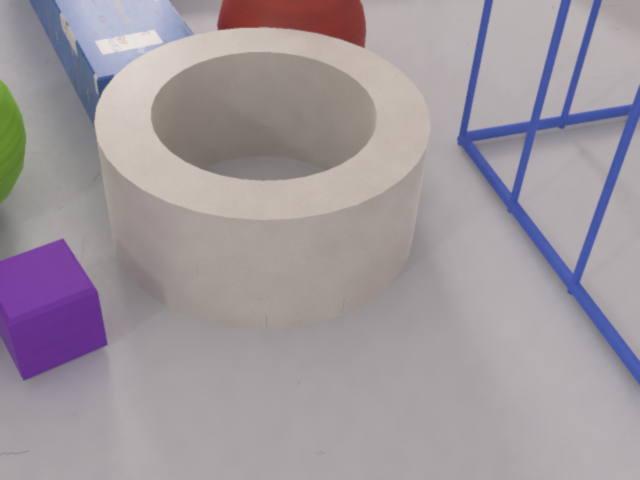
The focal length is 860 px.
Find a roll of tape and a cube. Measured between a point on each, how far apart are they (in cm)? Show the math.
Roll of tape: pixel (257, 226), depth ~ 24.9 cm
Cube: pixel (48, 309), depth ~ 24.8 cm
Difference in the image plane ~ 6.5 cm
Depth difference = 24.9 - 24.8 = 0.1 cm
Total distance = sqrt(difference in the image plane**2 + depth difference**2) = sqrt(6.5**2 + 0.1**2) = 6.5 cm
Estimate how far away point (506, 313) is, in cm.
29.1
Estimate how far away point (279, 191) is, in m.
0.26
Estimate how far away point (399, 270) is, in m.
0.30
